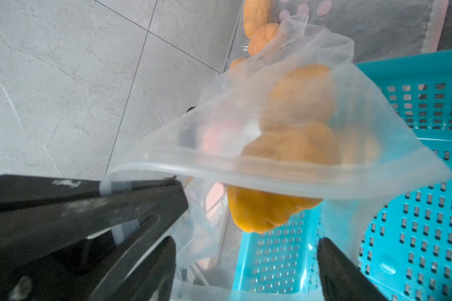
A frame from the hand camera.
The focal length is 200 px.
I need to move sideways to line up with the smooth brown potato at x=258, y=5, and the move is 14 mm to the right.
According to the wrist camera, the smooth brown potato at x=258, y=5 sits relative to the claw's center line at 129 mm up.
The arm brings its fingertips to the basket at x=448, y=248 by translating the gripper 193 mm to the right, 90 mm down and 63 mm forward.
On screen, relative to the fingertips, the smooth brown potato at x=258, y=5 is higher.
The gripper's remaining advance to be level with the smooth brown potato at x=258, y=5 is 388 mm.
